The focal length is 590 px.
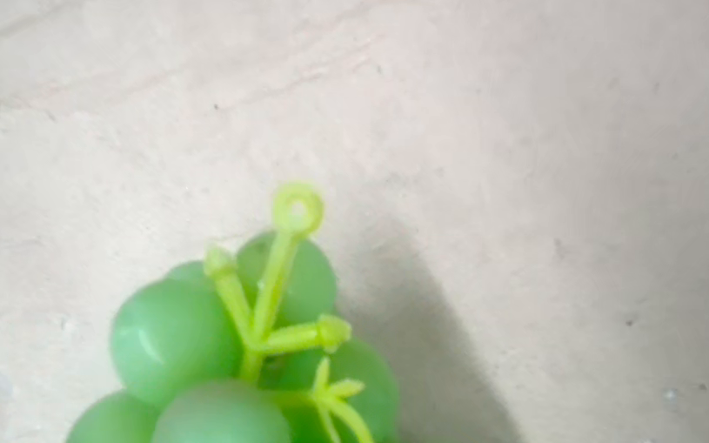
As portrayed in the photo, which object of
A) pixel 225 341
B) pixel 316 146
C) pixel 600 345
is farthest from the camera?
pixel 316 146

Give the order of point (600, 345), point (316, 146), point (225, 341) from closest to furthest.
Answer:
point (225, 341) → point (600, 345) → point (316, 146)

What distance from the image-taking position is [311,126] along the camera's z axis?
14.7cm

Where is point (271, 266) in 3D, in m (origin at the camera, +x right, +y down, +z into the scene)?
(-0.012, 0.006, 0.080)

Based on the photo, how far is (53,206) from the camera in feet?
0.497

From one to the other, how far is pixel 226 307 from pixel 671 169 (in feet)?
0.324

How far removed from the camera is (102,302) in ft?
0.462

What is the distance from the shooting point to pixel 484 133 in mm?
139

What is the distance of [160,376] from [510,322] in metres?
0.077

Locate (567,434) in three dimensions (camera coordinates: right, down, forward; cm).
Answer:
(4.2, 4.0, 11.6)

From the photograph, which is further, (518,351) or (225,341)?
(518,351)

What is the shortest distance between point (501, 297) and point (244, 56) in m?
0.086

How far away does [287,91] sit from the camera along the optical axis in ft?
0.494

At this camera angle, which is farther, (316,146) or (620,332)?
(316,146)

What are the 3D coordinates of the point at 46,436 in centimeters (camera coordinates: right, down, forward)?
(-7.5, 4.9, 13.2)

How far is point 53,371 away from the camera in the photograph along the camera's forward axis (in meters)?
0.137

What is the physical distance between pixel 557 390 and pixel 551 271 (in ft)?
0.076

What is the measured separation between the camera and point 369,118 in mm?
145

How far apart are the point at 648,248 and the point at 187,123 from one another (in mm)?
110

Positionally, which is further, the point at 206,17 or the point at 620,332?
the point at 206,17

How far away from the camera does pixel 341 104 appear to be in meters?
0.147

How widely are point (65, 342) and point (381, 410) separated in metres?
0.093

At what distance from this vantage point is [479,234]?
132mm
